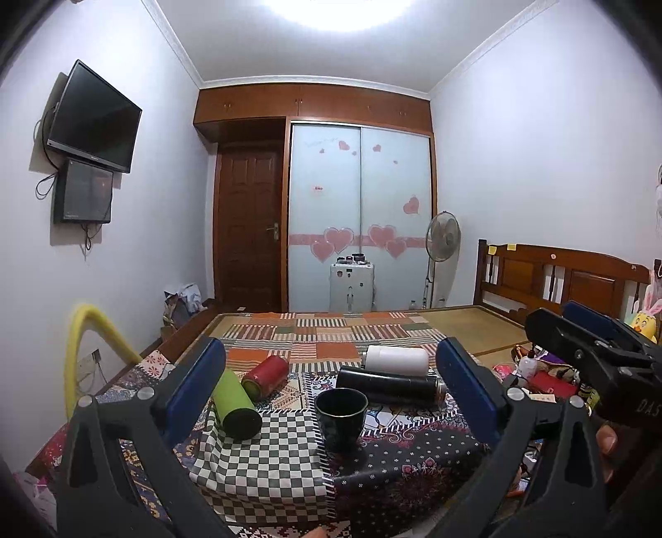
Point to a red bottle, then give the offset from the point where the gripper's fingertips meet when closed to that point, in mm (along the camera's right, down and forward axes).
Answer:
(265, 375), offset (-125, 174, 314)

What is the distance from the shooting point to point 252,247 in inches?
114.54

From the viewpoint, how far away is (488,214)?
1689 mm

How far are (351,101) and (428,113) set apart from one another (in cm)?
92.6

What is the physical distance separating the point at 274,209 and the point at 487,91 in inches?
99.92

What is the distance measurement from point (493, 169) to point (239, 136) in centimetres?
263.6

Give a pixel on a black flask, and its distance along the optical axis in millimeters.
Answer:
[389,385], 412 millimeters

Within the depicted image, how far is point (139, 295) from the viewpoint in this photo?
1.38m

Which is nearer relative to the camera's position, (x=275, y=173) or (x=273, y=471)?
(x=273, y=471)

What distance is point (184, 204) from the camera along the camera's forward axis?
7.014ft

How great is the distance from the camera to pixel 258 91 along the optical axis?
6.806 feet

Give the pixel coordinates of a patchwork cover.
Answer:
(331, 331)

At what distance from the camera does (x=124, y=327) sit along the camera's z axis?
1.16 meters

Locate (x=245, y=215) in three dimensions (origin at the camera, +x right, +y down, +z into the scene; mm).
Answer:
(-1008, -603, 2854)

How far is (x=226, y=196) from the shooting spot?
2.79m

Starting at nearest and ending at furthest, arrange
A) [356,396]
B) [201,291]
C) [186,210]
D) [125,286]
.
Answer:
[356,396] < [125,286] < [186,210] < [201,291]

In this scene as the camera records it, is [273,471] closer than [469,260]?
Yes

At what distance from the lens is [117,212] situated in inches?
42.91

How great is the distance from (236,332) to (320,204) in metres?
1.54

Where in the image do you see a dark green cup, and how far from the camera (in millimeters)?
[341,418], 277 millimeters

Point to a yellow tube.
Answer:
(71, 351)

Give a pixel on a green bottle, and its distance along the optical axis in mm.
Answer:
(234, 404), 323 mm

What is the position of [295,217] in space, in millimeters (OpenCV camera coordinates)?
(-337, -465, 2374)
